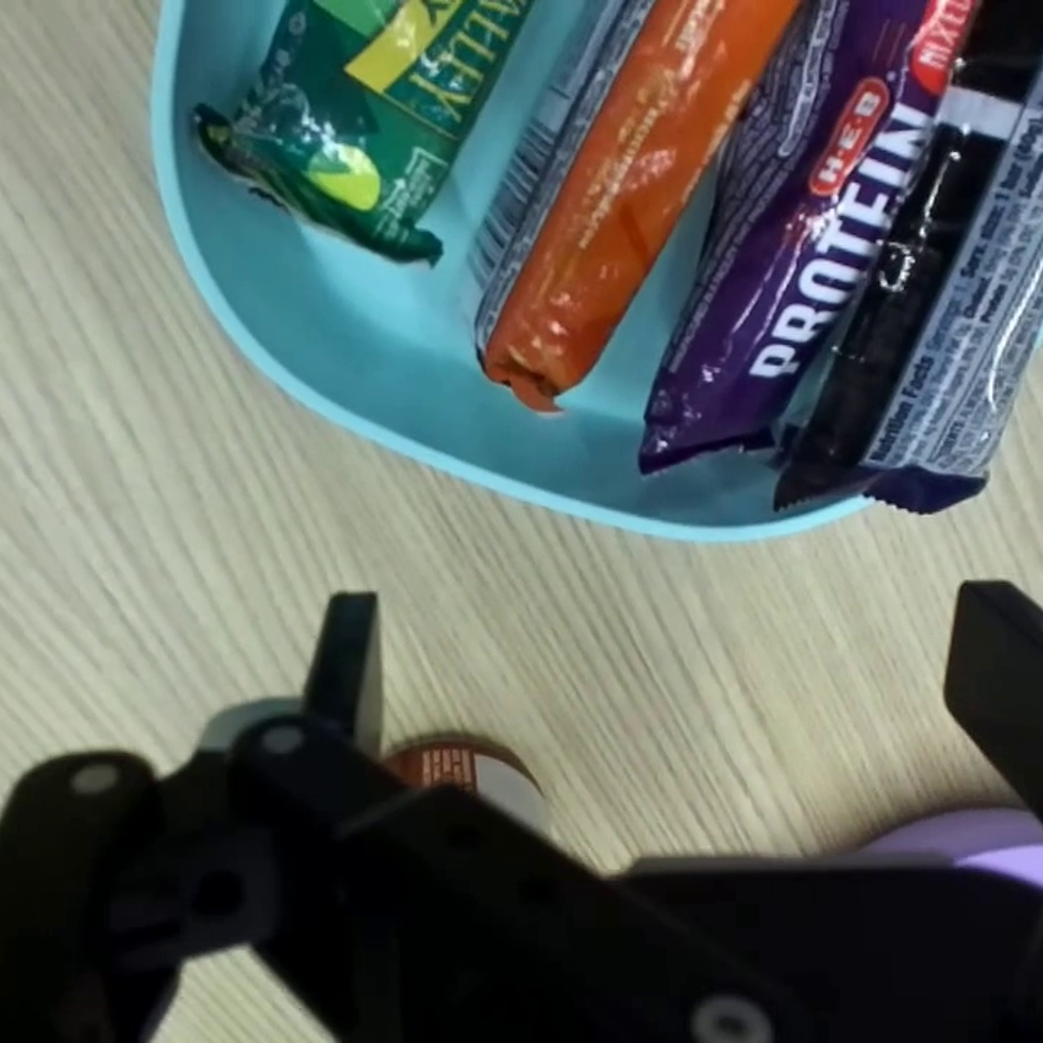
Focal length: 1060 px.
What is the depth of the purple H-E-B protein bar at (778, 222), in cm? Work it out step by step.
Actual size ~ 3.3 cm
Opposite edges: (717, 196), (870, 262)
Size in the image = sqrt((870 - 717)**2 + (262 - 196)**2) = 167 px
Distance from the camera = focal length * actual size / size in the image = 1060 * 3.3 / 167 = 20.9 cm
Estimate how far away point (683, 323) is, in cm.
21.6
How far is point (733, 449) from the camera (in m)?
0.252
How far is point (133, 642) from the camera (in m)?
0.278
